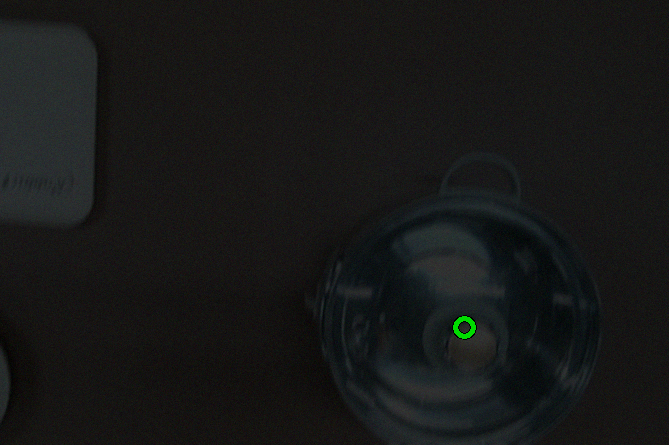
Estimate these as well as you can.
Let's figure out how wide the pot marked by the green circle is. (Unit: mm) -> about 244 mm
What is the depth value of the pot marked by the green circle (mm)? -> about 421 mm
